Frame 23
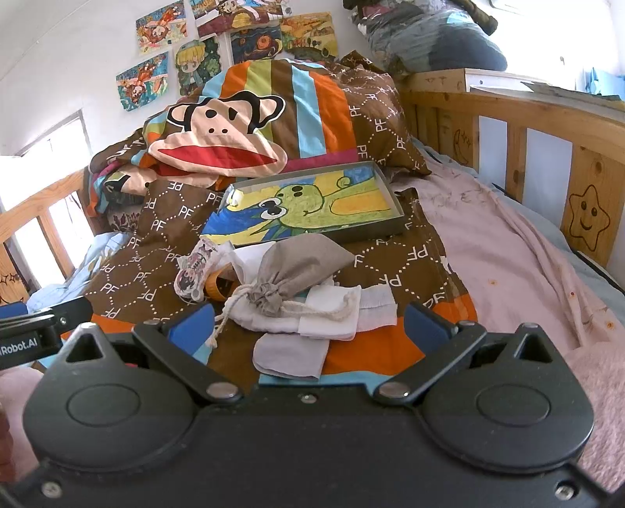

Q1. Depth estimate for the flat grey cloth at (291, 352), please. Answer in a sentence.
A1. I'd estimate 285 mm.

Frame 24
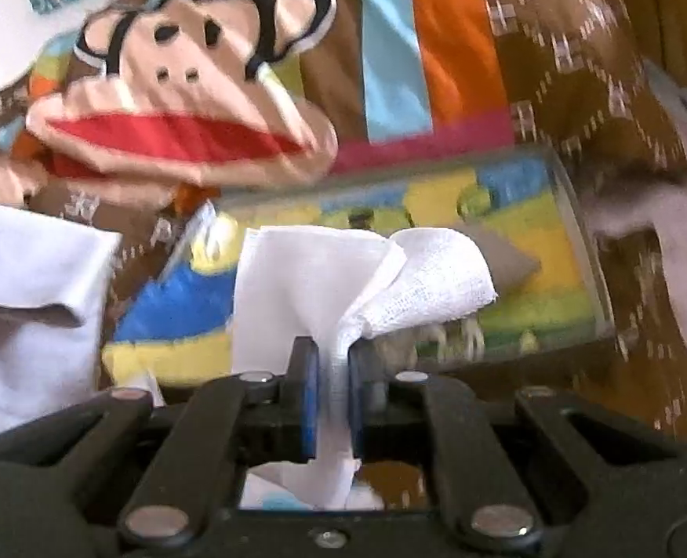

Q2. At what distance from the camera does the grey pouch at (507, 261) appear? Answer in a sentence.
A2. The depth is 450 mm.

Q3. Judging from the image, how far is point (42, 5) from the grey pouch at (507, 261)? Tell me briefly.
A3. 1707 mm or so.

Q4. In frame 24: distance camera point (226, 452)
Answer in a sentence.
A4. Its depth is about 77 mm.

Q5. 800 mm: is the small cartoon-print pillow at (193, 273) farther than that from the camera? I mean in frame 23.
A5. nope

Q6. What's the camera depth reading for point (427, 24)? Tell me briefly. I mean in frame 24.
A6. Somewhere near 576 mm.

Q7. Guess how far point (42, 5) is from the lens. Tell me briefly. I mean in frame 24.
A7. 1525 mm, roughly.

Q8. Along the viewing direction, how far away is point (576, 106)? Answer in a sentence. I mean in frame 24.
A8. It's roughly 542 mm from the lens.

